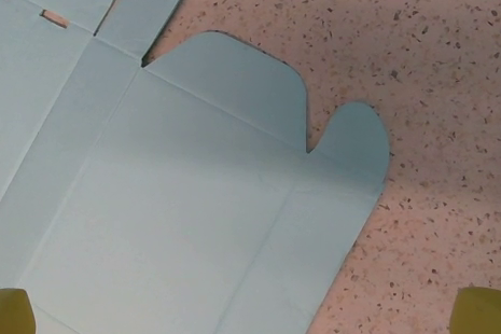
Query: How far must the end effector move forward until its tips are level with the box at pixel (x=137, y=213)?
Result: Approximately 12.2 centimetres
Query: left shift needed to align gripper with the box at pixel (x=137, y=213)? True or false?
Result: True
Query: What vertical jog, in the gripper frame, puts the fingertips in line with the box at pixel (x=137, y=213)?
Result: Down 5.8 centimetres
